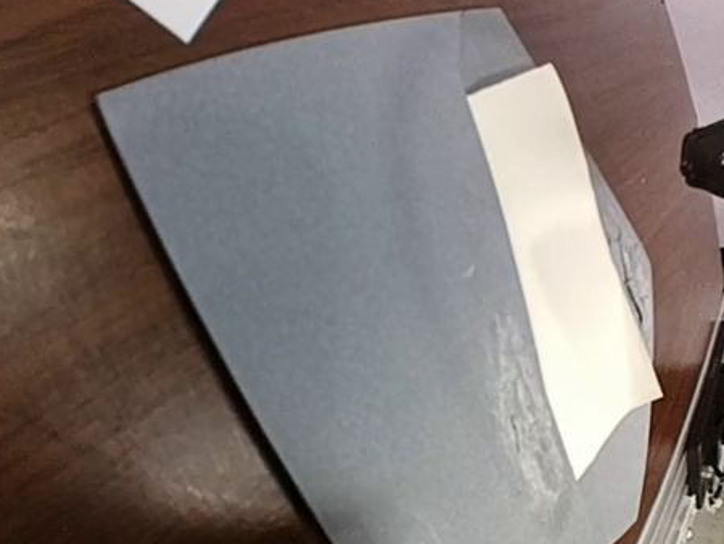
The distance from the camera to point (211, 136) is 8.6 centimetres.
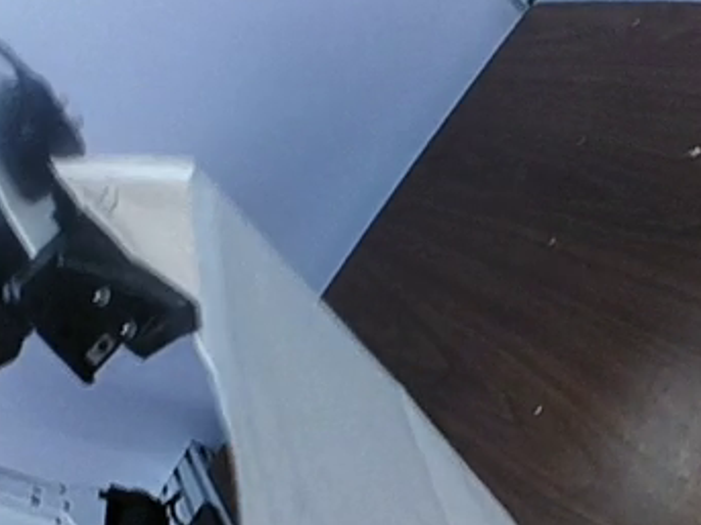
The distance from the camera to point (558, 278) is 53.5 centimetres.
